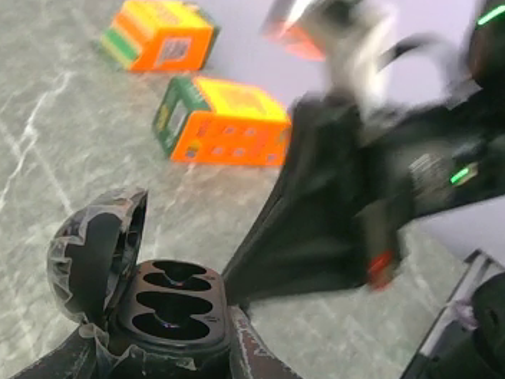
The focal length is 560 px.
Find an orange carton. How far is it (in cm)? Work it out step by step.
Pixel: (210, 122)
Edges: (219, 162), (224, 81)
Size in the image = sqrt((224 - 219)^2 + (162 - 81)^2) = 81 px
Physical size: about 9.4 cm
Distance from the camera = focal length * physical size / size in the image = 560 * 9.4 / 81 = 65.0 cm
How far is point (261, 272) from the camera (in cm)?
31.7
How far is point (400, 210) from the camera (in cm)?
28.6
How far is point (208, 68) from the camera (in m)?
0.849
